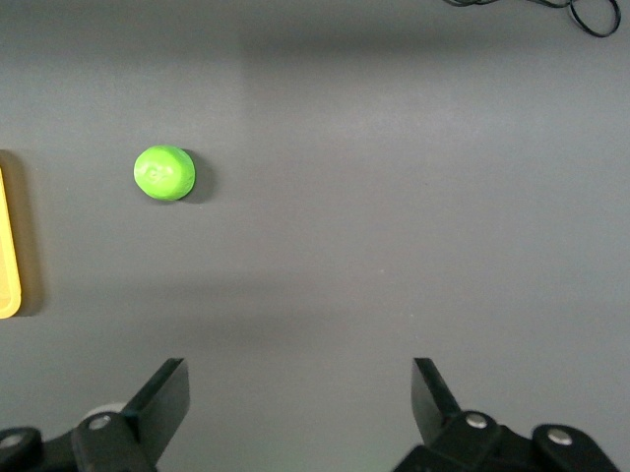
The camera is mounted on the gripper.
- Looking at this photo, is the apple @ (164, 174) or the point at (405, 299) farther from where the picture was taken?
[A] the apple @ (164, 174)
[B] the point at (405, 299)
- B
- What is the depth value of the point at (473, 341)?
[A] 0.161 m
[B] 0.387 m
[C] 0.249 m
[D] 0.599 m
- D
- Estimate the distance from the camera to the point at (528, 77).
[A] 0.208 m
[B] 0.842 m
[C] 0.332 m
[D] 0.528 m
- D
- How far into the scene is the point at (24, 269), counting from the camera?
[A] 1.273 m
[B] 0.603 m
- B
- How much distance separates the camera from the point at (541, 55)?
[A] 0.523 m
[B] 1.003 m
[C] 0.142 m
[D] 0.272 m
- A
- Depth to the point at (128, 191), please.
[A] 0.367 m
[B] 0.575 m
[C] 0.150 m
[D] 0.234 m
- B
